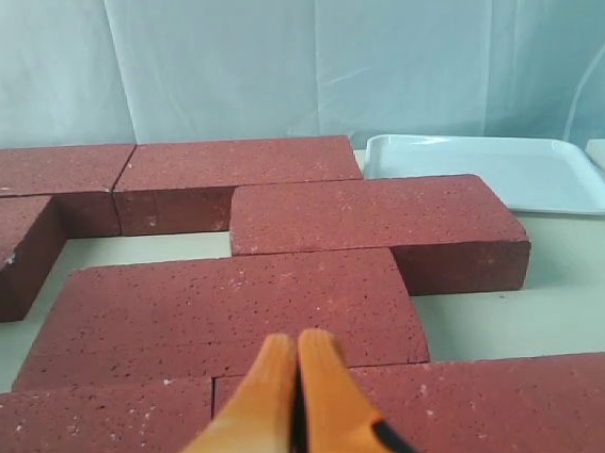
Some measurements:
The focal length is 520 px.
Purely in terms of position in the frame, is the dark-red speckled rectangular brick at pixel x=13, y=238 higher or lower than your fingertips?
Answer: Higher.
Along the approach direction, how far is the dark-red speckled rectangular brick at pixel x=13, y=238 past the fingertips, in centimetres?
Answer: 30.1 cm.
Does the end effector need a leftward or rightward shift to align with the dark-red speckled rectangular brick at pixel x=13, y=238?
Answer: Left.
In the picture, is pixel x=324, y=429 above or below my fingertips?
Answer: Below.
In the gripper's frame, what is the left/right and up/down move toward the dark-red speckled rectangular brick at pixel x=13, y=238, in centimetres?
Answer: Left: 22.9 cm, down: 8.2 cm.
